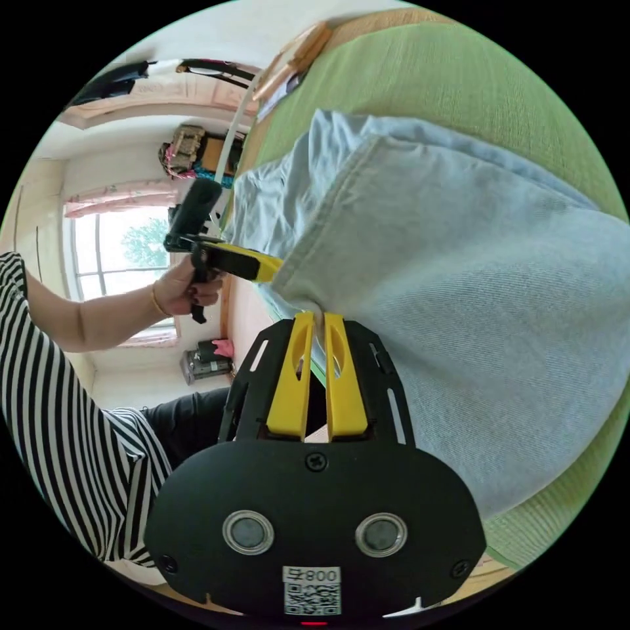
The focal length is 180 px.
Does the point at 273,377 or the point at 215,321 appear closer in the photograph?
the point at 273,377

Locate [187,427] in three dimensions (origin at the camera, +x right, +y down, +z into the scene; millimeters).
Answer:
(-249, 200, 262)

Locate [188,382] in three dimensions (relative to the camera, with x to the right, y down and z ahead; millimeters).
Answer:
(-2512, 1188, 2927)

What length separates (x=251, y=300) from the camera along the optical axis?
7.116 ft

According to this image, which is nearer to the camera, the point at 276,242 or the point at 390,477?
the point at 390,477

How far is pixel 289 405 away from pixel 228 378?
3918 millimetres

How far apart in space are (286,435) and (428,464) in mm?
49

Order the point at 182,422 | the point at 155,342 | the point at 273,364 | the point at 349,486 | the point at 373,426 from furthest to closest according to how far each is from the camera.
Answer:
the point at 155,342 > the point at 182,422 > the point at 273,364 > the point at 373,426 > the point at 349,486

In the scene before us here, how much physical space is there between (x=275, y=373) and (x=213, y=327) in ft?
12.108

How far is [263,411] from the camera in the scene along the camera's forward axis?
63 millimetres

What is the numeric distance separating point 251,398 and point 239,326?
9.478 feet

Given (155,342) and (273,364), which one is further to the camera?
(155,342)

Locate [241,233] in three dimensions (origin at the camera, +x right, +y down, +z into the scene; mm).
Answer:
(-204, -226, 427)

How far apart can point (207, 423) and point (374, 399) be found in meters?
0.354

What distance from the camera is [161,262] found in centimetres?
229.5

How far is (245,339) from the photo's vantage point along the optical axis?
2.542m

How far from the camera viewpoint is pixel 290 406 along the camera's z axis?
0.066m

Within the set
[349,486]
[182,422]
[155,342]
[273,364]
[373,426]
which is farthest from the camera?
[155,342]

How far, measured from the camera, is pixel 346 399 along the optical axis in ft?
0.228

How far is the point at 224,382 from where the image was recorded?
129.80 inches

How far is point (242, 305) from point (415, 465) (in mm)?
2657

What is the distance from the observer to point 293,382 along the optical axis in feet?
0.247

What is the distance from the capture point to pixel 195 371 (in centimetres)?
299.7
